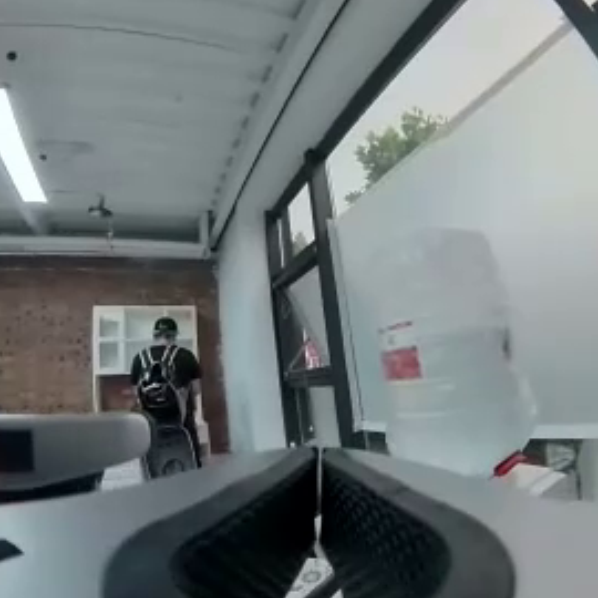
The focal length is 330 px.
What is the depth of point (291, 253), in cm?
286.0
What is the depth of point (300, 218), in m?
2.699
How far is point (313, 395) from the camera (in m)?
2.532
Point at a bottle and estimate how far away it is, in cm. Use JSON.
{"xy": [450, 364], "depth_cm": 52.0}
